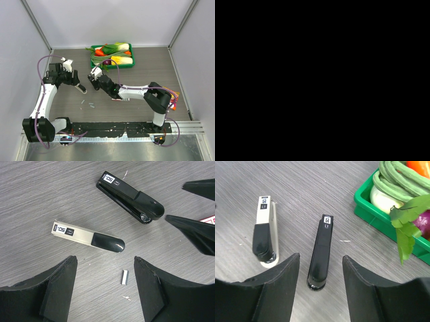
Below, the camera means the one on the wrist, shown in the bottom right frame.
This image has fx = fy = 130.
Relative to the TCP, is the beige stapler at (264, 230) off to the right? no
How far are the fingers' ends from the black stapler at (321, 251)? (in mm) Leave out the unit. 65
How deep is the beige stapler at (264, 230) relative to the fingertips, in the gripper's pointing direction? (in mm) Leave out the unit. 78
